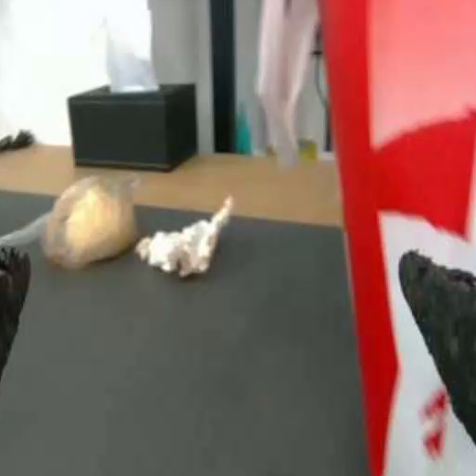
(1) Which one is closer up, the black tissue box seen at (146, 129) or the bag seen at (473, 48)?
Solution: the bag
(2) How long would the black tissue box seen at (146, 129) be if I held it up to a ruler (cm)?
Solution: 22.8 centimetres
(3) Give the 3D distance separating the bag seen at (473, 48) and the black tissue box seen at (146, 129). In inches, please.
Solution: 25.4 inches
